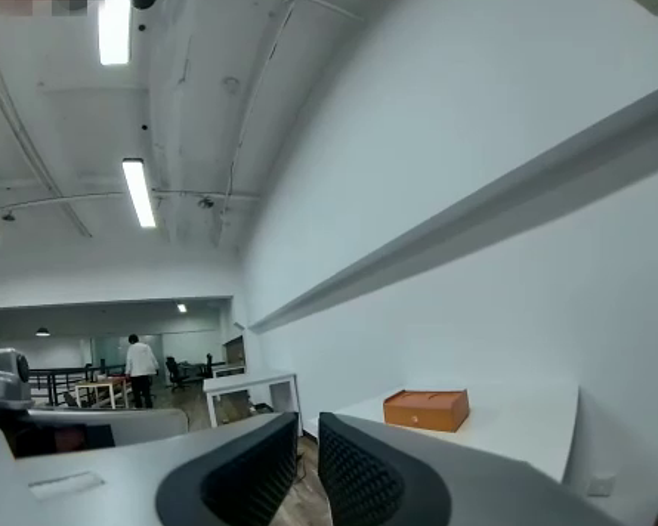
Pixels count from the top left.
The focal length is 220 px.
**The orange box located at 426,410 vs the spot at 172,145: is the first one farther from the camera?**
no

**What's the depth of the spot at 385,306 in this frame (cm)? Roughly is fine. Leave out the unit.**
132

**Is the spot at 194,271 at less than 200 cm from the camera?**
no

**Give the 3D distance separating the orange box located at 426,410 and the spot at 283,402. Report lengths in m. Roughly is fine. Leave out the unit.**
2.70

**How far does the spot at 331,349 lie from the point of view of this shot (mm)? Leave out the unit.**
1773

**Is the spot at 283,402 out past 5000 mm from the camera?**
no

